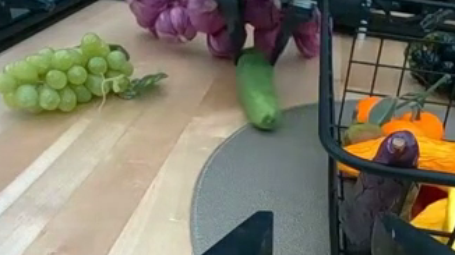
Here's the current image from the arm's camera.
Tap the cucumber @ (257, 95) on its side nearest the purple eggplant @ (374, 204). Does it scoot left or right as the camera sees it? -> Left
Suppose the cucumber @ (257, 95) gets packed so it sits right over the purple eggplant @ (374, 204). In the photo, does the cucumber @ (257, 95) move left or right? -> Right
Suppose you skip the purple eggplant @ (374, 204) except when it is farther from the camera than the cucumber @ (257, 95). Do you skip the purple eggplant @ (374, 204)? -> Yes
